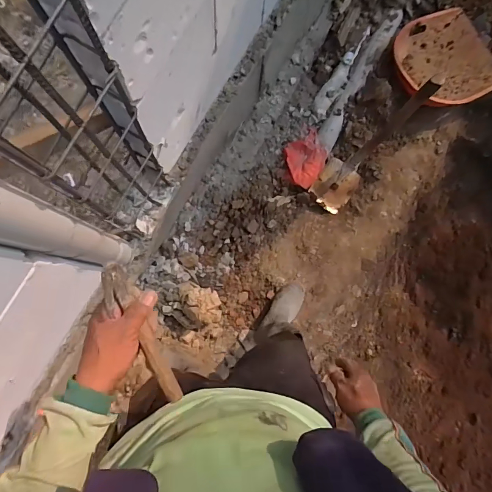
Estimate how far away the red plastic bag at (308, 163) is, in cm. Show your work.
Endpoints: (288, 143), (311, 186)
True size ≈ 20.5 cm
Size in pixels = √((311 - 288)² + (186 - 143)²) = 49 px
Focal length ≈ 360 px
Depth = focal length · true size / size in pixels = 360 · 20.5 / 49 = 150.6 cm
